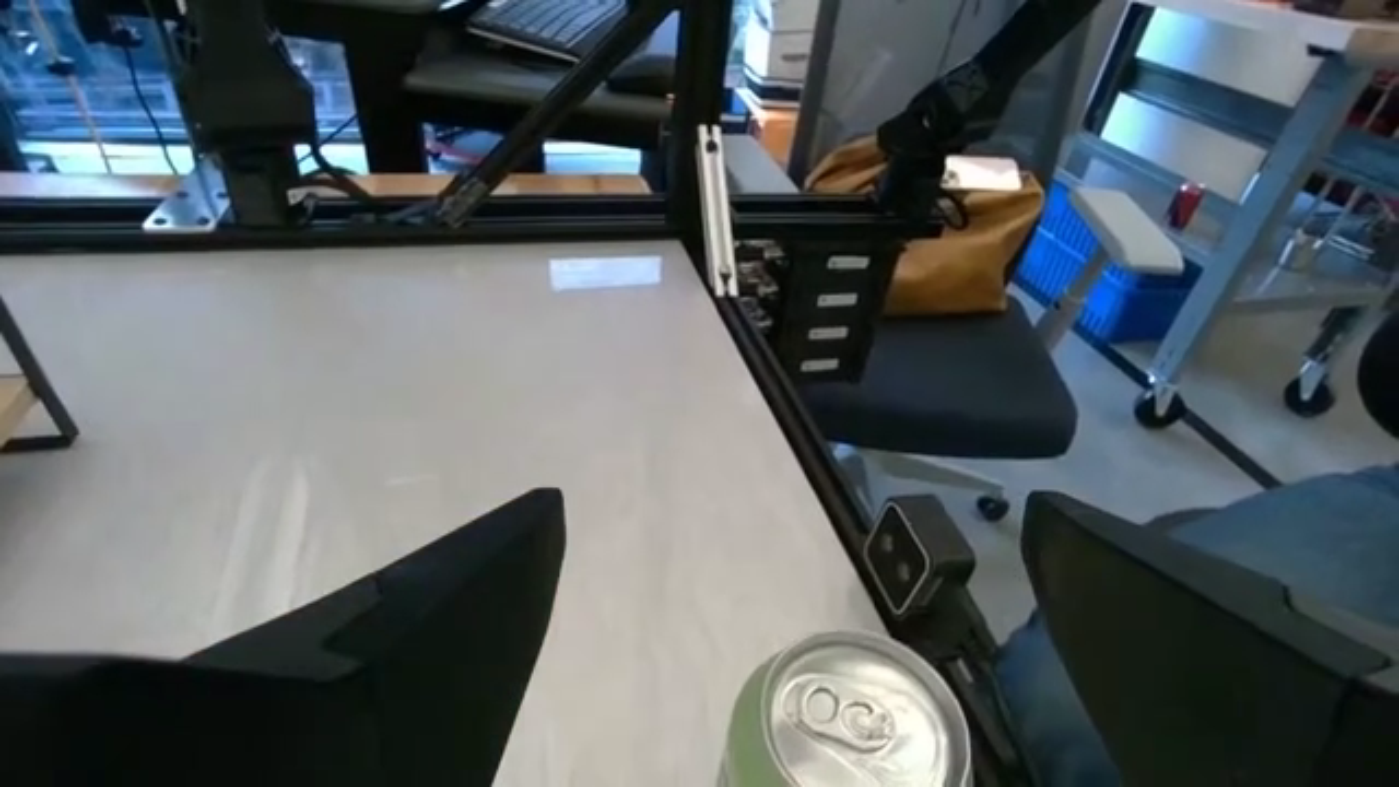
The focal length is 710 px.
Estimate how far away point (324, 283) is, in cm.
56.0
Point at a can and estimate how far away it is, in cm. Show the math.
Pixel: (847, 720)
Opposite edges: (733, 709), (960, 709)
Span in pixels = 960 - 733 = 227 px
Real span ≈ 6.1 cm
Distance = focal length · real span / span in pixels = 710 · 6.1 / 227 = 19.1 cm
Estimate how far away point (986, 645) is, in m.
0.31
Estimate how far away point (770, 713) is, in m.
0.18
